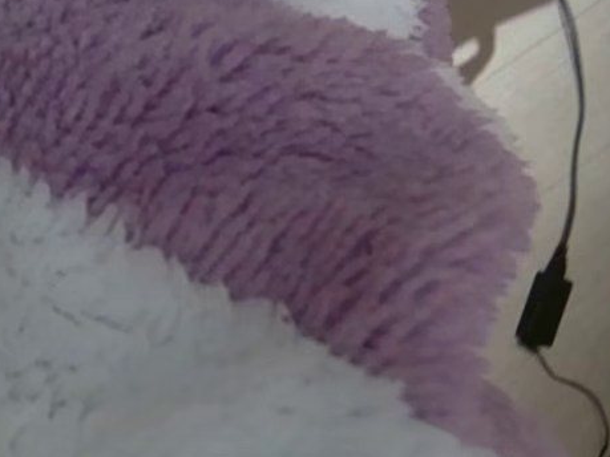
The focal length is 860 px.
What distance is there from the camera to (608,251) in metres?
1.424

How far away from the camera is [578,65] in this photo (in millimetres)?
1393

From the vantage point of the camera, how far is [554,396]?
139.4 cm

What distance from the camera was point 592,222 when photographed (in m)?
1.411

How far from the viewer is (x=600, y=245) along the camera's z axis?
1.418m

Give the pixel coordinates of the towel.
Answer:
(172, 176)

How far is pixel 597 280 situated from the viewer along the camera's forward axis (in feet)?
4.652

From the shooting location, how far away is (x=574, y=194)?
1396 millimetres
